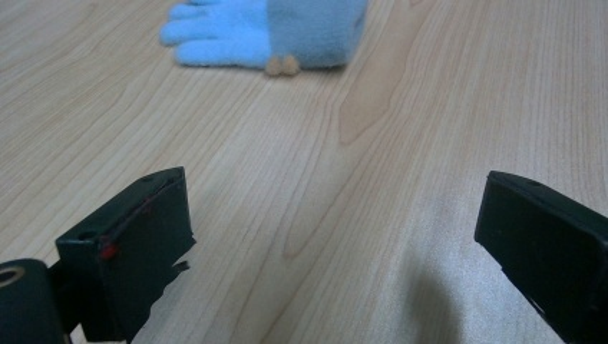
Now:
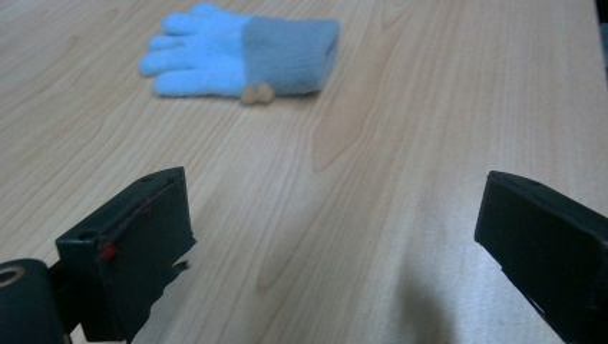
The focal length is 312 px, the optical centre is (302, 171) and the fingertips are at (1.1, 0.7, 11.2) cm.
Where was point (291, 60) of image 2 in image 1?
[319, 32]
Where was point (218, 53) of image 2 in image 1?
[242, 24]
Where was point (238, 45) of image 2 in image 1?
[263, 15]
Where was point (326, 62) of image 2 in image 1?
[354, 35]
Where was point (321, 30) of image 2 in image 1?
[351, 2]
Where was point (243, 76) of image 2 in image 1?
[267, 47]
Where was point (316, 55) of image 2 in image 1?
[345, 26]
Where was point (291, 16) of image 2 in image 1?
out of view
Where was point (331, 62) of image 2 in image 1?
[359, 36]
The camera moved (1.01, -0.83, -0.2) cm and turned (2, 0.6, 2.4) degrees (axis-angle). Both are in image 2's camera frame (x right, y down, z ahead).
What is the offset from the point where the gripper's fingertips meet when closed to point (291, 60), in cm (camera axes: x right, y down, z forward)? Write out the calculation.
In image 1: (319, 32)
Lens distortion: small
Corrected for the turn = (319, 32) rotated by (-2, -0.6, -2.4) degrees = (310, 44)
Parallax in x = 310 − 291 = 19 px
Pixels from centre = 310 − 302 = 8 px
Depth = (focal length × move right − pixels from centre × move ahead) ÷ parallax = (312 × 1.01 − 8 × (-0.2)) ÷ 19 = (315.12 − (-1.6)) ÷ 19 = 316.72 ÷ 19 = 16.7 cm
Right of the camera = (x − centre x) × depth ÷ focal length = (291 − 302) × 16.7 ÷ 312 = -0.6 cm
Down from the camera = (y − centre y) × depth ÷ focal length = (60 − 171) × 16.7 ÷ 312 = -5.9 cm
From the fingertips = (right, down, depth) − fingertips = (-0.6, -5.9, 16.7) − (1.1, 0.7, 11.2) = (-1.7, -6.6, 5.5) cm
Between the fingers? no
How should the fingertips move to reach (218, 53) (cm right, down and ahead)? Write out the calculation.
In image 1: (242, 24)
Lens distortion: small
Corrected for the turn = (242, 24) rotated by (-2, -0.6, -2.4) degrees = (234, 39)
Parallax in x = 234 − 218 = 16 px
Pixels from centre = 234 − 302 = -68 px
Depth = (focal length × move right − pixels from centre × move ahead) ÷ parallax = (312 × 1.01 − (-68) × (-0.2)) ÷ 16 = (315.12 − 13.6) ÷ 16 = 301.52 ÷ 16 = 18.8 cm
Right of the camera = (x − centre x) × depth ÷ focal length = (218 − 302) × 18.8 ÷ 312 = -5.1 cm
Down from the camera = (y − centre y) × depth ÷ focal length = (53 − 171) × 18.8 ÷ 312 = -7.1 cm
From the fingertips = (right, down, depth) − fingertips = (-5.1, -7.1, 18.8) − (1.1, 0.7, 11.2) = (-6.2, -7.8, 7.6) cm
Between the fingers? no
